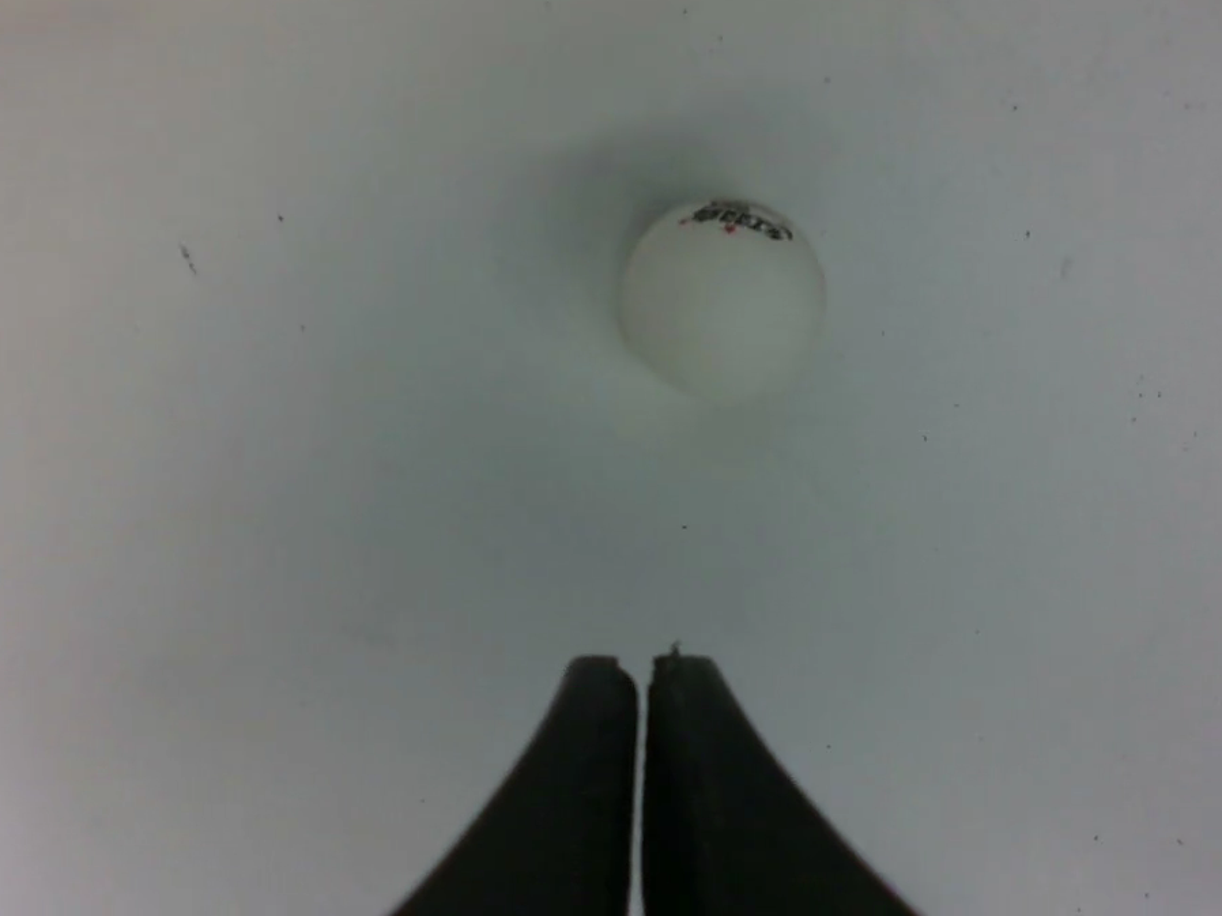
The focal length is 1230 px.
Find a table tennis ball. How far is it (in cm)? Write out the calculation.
Pixel: (725, 278)
Edge pixels: (630, 261), (817, 337)
Size in the image = √((817 − 630)² + (337 − 261)²) = 202 px
Actual size ≈ 3.9 cm
Distance = focal length × actual size ÷ size in the image = 1230 × 3.9 ÷ 202 = 23.7 cm
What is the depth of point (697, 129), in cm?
26.5
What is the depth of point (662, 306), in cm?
23.3
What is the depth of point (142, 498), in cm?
21.8
